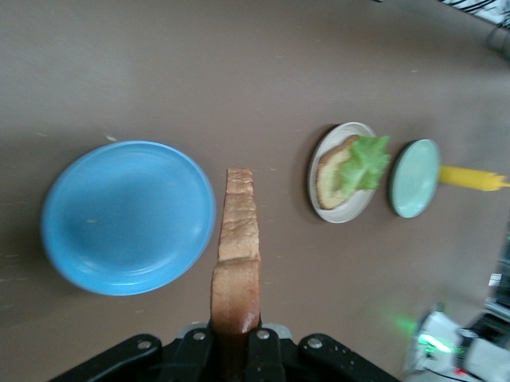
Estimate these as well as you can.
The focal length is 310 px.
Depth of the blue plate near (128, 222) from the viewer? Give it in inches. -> That's 15.4 inches.
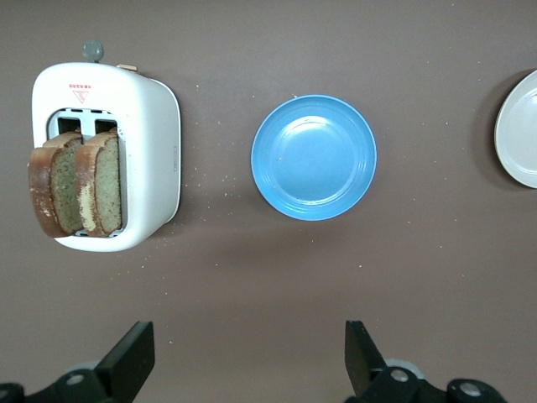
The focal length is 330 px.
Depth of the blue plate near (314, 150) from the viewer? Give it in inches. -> That's 20.8 inches.
